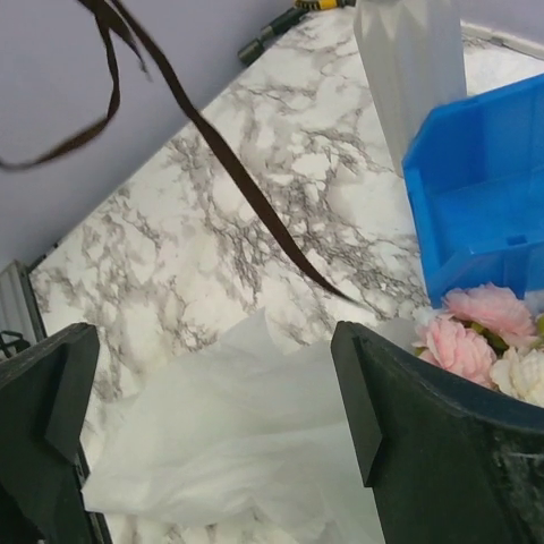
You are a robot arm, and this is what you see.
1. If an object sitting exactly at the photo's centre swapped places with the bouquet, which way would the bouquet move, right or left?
left
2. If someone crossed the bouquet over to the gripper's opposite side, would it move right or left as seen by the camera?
left
